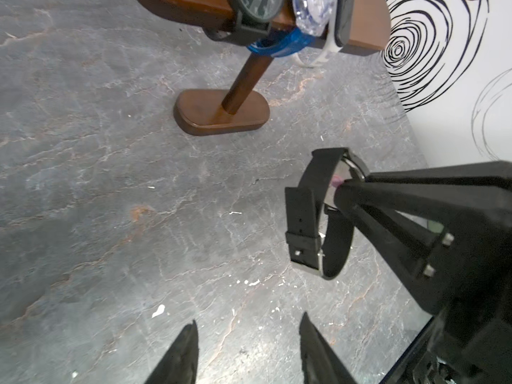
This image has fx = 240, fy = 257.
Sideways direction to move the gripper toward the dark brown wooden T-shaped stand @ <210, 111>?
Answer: left
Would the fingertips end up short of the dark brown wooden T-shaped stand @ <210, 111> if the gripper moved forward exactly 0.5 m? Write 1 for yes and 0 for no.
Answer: 0
